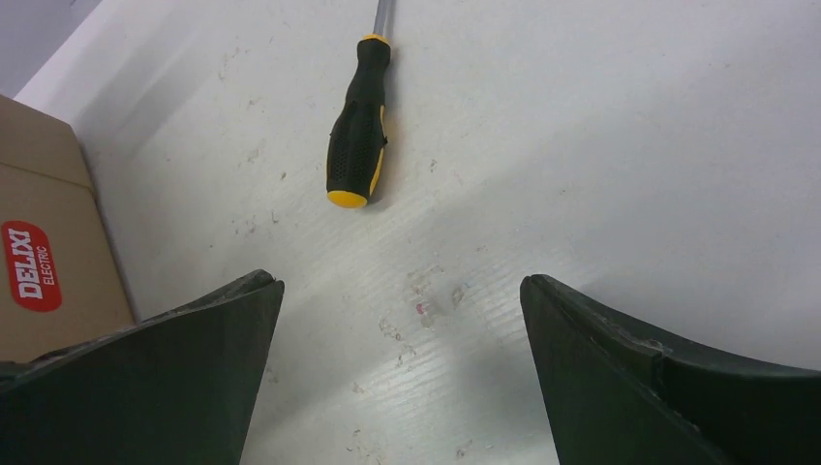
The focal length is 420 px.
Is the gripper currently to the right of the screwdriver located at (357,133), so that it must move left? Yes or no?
Yes
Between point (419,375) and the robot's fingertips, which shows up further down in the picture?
Point (419,375)
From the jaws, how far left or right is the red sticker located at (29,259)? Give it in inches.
8.9 inches left
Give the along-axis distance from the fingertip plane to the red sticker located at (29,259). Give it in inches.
Around 2.7 inches
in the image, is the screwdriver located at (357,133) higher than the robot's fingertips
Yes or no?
Yes
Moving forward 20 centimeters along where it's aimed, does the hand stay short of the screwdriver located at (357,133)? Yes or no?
No
